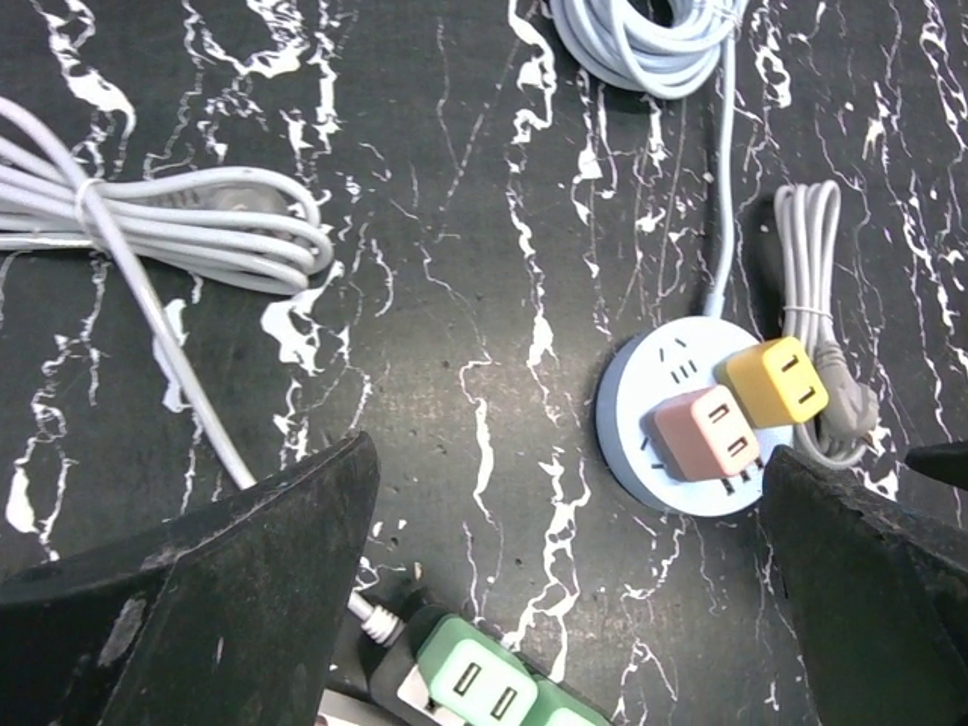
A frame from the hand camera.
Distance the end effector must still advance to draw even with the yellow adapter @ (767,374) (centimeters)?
approx. 11.9 centimeters
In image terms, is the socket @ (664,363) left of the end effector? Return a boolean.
false
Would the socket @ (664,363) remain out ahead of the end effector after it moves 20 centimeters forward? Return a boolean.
false
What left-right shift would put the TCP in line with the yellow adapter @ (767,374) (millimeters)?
96 millimeters right
